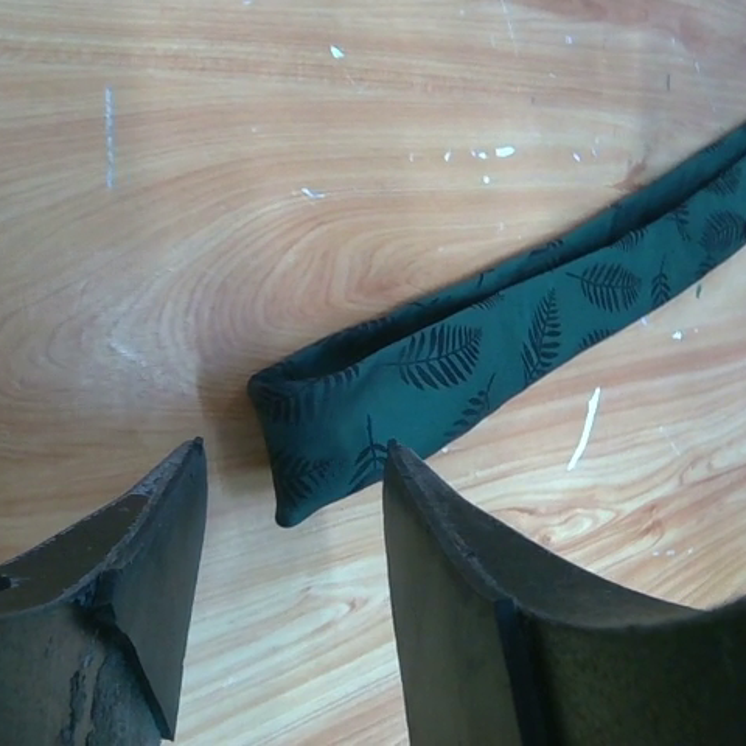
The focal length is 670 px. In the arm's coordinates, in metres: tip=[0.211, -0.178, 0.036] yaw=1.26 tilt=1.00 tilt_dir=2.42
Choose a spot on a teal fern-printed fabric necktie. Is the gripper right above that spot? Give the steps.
Teal fern-printed fabric necktie: pixel (401, 379)
Spot straight below the gripper: (252, 448)
Gap right in the image ≈ 0.044 m
Gap up in the image ≈ 0.017 m
Image right, in the arm's axes = (cos(yaw), sin(yaw)) = (cos(1.26), sin(1.26)) = (0.306, 0.952)
Image up, in the arm's axes = (-sin(yaw), cos(yaw)) = (-0.952, 0.306)
Move = gap right × image right + gap up × image up = 0.044 × (0.306, 0.952) + 0.017 × (-0.952, 0.306) = (-0.003, 0.047) m
New position = tip + move = (0.211, -0.178) + (-0.003, 0.047) = (0.208, -0.131) m
Distance to move = √((-0.003)² + 0.047²) = 0.047 m
Lined up (within 0.02 m)? 0.047 ≥ 0.02, so no
